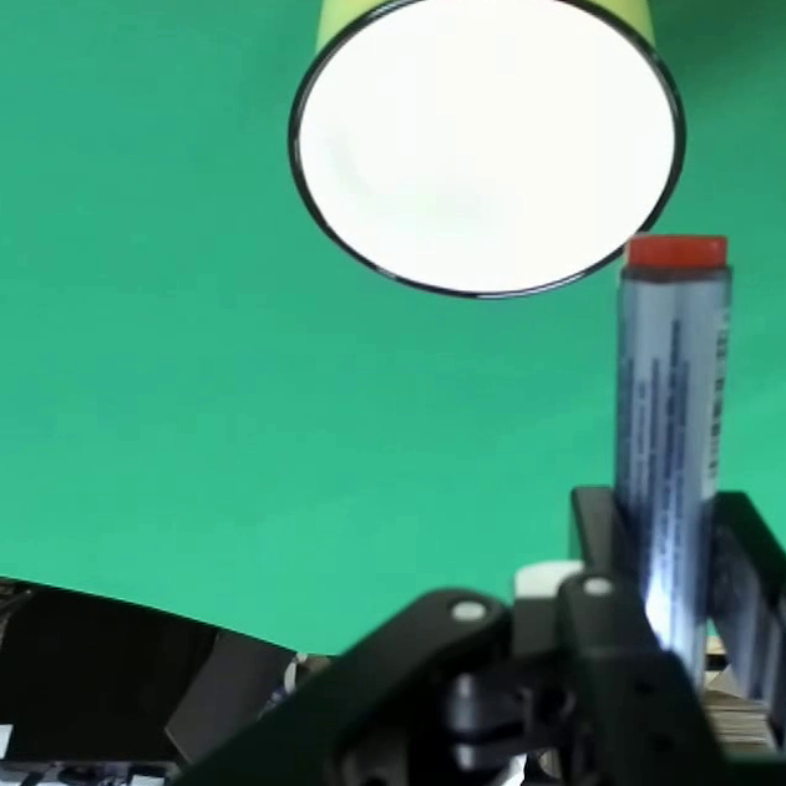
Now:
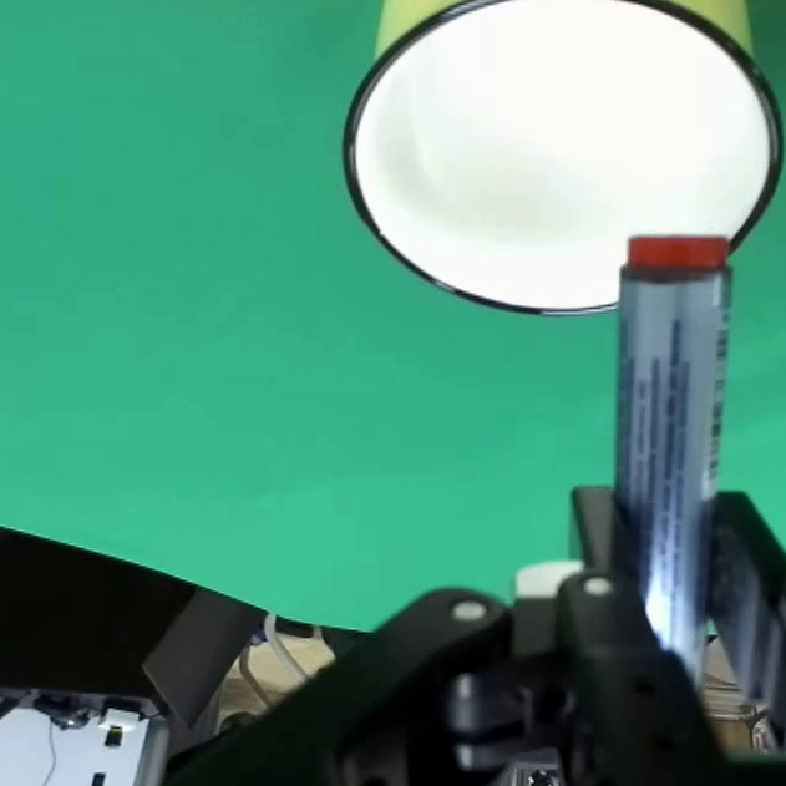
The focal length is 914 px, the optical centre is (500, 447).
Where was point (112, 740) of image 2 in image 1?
out of view
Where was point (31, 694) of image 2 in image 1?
[56, 767]
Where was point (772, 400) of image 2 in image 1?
[736, 384]
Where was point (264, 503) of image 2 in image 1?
[262, 531]
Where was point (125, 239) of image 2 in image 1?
[106, 276]
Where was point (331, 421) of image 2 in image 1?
[318, 441]
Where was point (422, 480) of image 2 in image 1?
[411, 494]
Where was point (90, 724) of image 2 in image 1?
out of view
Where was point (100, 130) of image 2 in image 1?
[74, 172]
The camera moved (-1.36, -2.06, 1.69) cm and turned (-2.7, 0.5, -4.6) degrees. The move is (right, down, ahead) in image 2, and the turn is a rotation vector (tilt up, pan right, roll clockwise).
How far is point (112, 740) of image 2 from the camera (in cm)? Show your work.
Match in image 1: out of view, so can't triangulate
Depth by eye ≈ 235.9 cm
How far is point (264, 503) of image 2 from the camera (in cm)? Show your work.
Match in image 1: (262, 531)
Lens distortion: small
Without the rotation = (262, 531) rotated by (2.7, -0.5, 4.6) degrees = (250, 468)
Disparity in y = 468 - 503 = -35 px
Pixels from centre = 468 - 447 = 21 px
Depth = (focal length × move down - pixels from centre × move ahead) / disparity = (914 × (-2.06) - 21 × 1.69) / (-35) = (-1882.84 - 35.49) / (-35) = -1918.33 / (-35) = 54.8 cm
